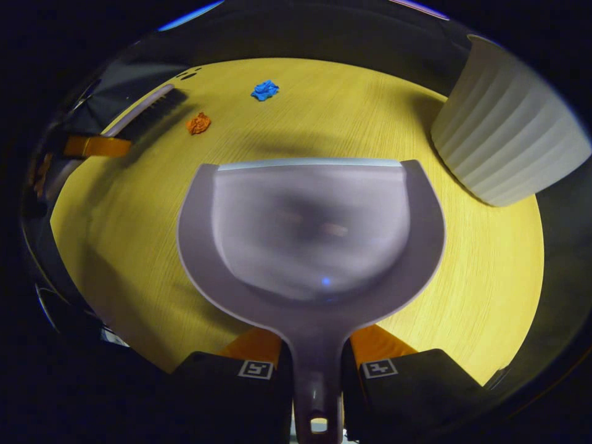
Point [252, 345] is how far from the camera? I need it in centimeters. ~9.0 cm
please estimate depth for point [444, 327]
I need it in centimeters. ~13.0 cm
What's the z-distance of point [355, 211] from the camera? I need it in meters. ~0.162 m
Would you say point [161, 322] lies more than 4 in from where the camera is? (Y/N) Y
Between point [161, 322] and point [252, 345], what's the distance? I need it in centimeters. ~14.3 cm
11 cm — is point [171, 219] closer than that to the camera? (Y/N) N
